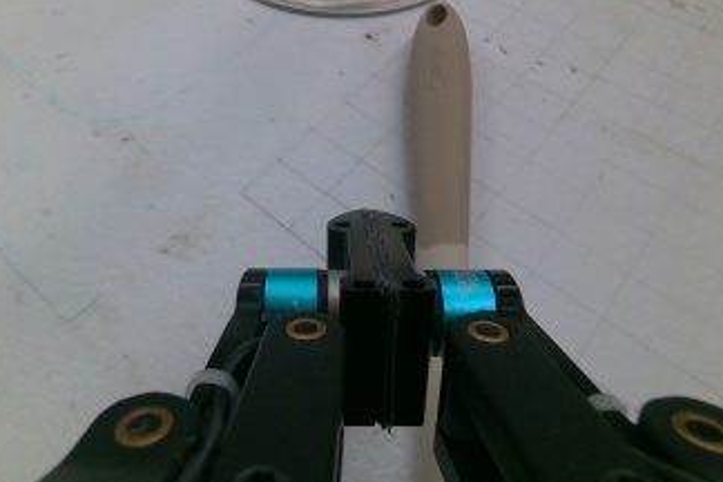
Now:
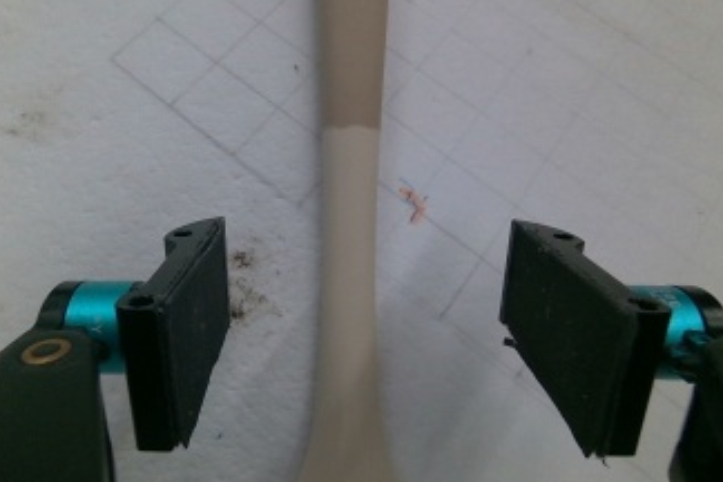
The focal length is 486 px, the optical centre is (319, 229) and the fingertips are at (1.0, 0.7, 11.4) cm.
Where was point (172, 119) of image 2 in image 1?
[290, 240]
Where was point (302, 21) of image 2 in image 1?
[396, 158]
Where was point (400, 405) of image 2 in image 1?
out of view
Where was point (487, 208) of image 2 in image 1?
[575, 320]
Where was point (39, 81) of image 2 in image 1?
[185, 210]
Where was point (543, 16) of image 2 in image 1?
[610, 148]
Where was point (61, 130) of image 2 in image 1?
[201, 249]
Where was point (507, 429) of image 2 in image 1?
out of view
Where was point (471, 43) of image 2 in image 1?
[546, 173]
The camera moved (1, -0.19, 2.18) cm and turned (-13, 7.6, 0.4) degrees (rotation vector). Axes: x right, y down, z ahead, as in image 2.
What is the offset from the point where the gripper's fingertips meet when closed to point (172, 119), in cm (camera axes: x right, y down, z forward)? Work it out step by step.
Match in image 1: (290, 240)
Lens distortion: small
Without the rotation = (290, 240) rotated by (13, -7.6, -0.4) degrees = (222, 128)
Shift in x = 222 - 172 = 50 px
Pixels from centre = 222 - 319 = -97 px
Depth = (focal length × move right - pixels from centre × move ahead) / shift = (486 × 1 - (-97) × 2.18) / 50 = (486 - (-211.46)) / 50 = 697.46 / 50 = 13.9 cm
Right of the camera = (x - centre x) × depth / focal length = (172 - 319) × 13.9 / 486 = -4.2 cm
Down from the camera = (y - centre y) × depth / focal length = (119 - 229) × 13.9 / 486 = -3.1 cm
From the fingertips = (right, down, depth) - fingertips = (-4.2, -3.1, 13.9) - (1.0, 0.7, 11.4) = (-5.2, -3.8, 2.5) cm
Would closing now pinch that exact spot? no
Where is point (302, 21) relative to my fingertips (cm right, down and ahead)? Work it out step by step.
Match in image 1: (396, 158)
Lens distortion: small
Without the rotation = (396, 158) rotated by (13, -7.6, -0.4) degrees = (332, 41)
Shift in x = 332 - 302 = 30 px
Pixels from centre = 332 - 319 = 13 px
Depth = (focal length × move right - pixels from centre × move ahead) / shift = (486 × 1 - 13 × 2.18) / 30 = (486 - 28.34) / 30 = 457.66 / 30 = 15.3 cm
Right of the camera = (x - centre x) × depth / focal length = (302 - 319) × 15.3 / 486 = -0.5 cm
Down from the camera = (y - centre y) × depth / focal length = (21 - 229) × 15.3 / 486 = -6.5 cm
From the fingertips = (right, down, depth) - fingertips = (-0.5, -6.5, 15.3) - (1.0, 0.7, 11.4) = (-1.5, -7.2, 3.9) cm
Would closing now pinch that exact spot? no
